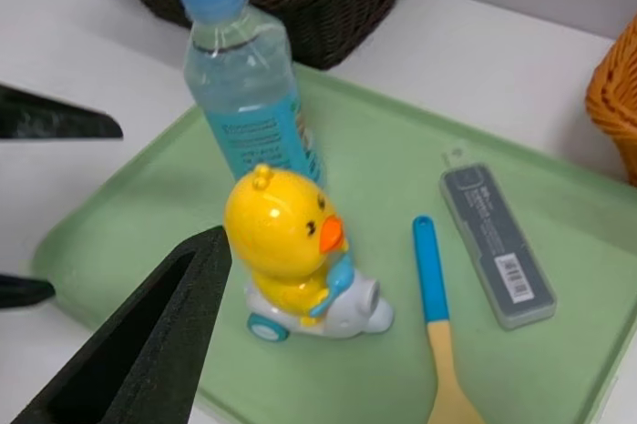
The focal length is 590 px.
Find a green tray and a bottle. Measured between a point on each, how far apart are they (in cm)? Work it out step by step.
Green tray: pixel (326, 397), depth ≈ 34.5 cm
Bottle: pixel (237, 72), depth ≈ 31.8 cm
Offset in the image plane ≈ 18.7 cm
Depth offset = 34.5 - 31.8 = 2.7 cm
Distance = √(offset in the image plane² + depth offset²) = √(18.7² + 2.7²) = 18.9 cm
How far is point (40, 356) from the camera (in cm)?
38.1
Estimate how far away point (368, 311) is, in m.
0.338
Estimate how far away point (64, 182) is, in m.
0.469
